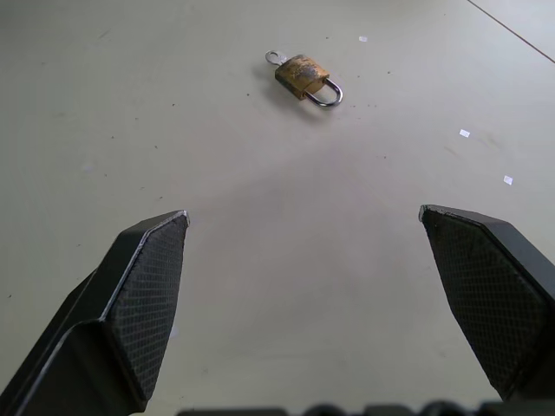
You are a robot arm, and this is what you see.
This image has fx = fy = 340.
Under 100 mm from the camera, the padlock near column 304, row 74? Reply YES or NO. NO
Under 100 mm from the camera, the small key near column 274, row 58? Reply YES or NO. NO
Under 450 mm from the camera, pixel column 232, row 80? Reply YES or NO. YES
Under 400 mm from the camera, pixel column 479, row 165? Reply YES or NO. YES
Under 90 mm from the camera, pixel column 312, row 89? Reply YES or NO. NO
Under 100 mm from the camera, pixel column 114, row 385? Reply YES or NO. YES
